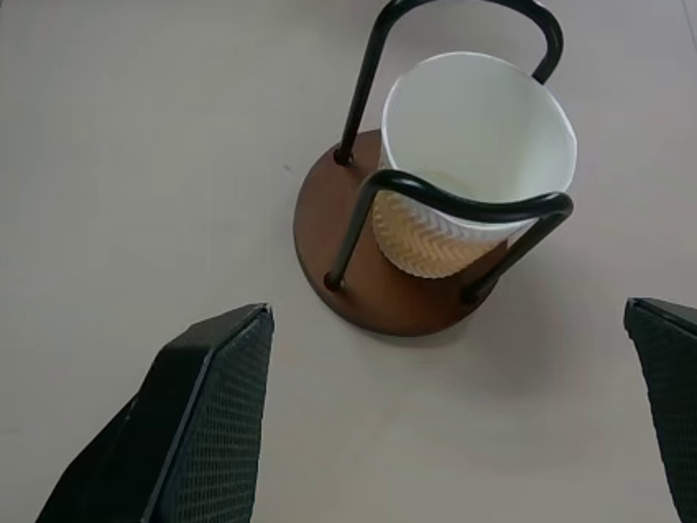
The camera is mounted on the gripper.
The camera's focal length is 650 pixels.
Input: Depth to point (x=27, y=418), please. Give it in cm. Answer in JSON.
Output: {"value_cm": 26.8}
Input: camera to point (x=206, y=229) distance pls
Give it in cm. Answer in JSON.
Output: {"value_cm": 30.2}
Input: Estimate the distance between the camera and point (x=342, y=147). Give it in cm. Answer in JSON.
Output: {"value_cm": 30.7}
Input: How far away does point (x=275, y=74) sit from the point where this was shot in cm? Answer in JSON.
Output: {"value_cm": 33.0}
Input: Estimate how far point (x=152, y=84) lies from point (x=27, y=418) in the physical scene. Give it in cm. Answer in JSON.
Output: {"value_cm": 16.2}
